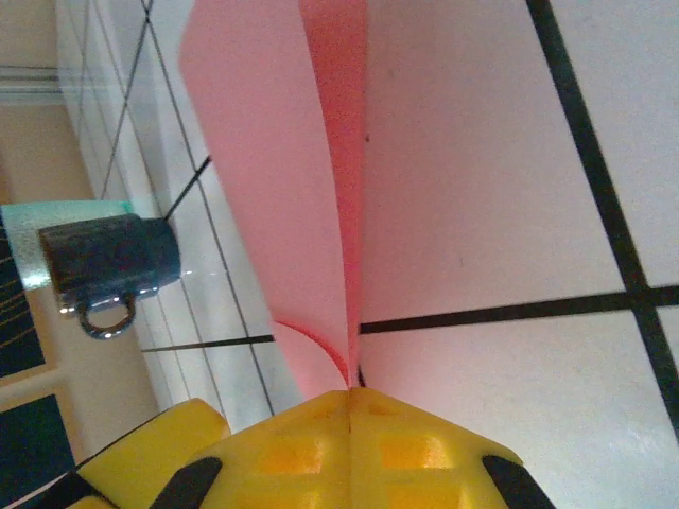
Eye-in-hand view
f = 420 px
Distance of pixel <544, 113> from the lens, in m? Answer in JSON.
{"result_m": 0.083}
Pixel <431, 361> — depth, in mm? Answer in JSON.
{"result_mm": 126}
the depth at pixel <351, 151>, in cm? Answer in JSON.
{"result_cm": 13.0}
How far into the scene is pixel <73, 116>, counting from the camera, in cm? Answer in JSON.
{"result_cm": 55.2}
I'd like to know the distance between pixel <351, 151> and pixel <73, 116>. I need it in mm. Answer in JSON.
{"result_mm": 574}
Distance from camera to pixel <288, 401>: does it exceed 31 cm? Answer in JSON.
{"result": false}
